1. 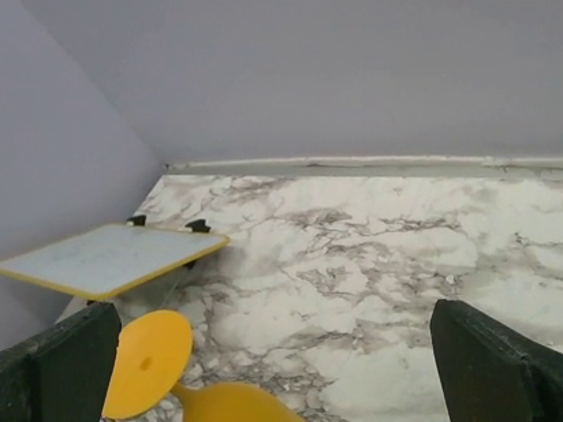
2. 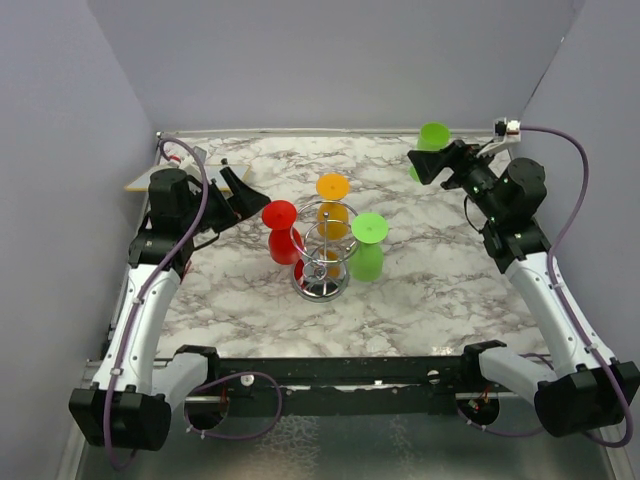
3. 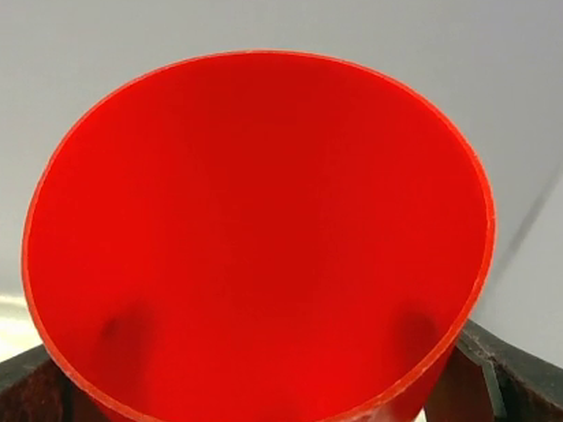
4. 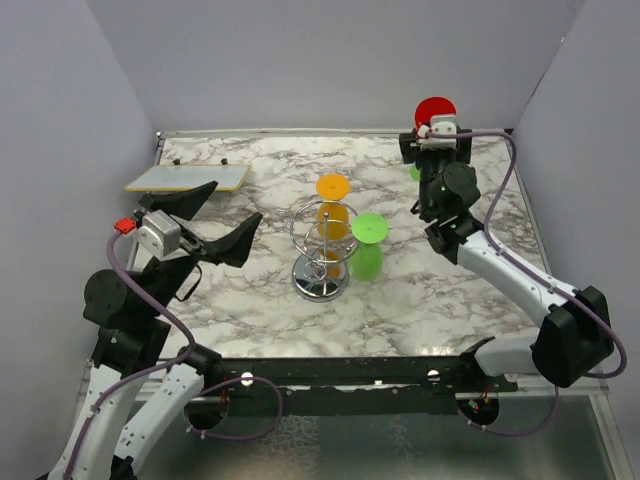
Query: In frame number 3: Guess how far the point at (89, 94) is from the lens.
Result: Around 47.9 centimeters.
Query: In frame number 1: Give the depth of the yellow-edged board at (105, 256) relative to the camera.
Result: 72.3 centimeters from the camera.
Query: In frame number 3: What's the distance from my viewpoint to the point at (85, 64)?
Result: The camera is 46.4 centimeters from the point at (85, 64).
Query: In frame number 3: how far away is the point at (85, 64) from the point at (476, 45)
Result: approx 35.1 centimeters
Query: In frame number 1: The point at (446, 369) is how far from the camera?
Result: The depth is 13.4 centimeters.
